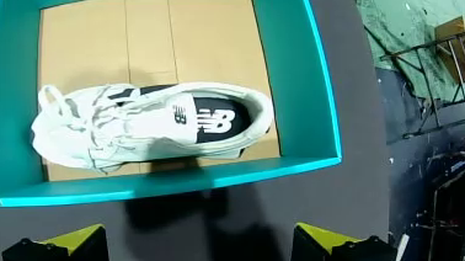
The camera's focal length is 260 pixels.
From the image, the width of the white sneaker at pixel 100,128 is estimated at 7.5 cm.
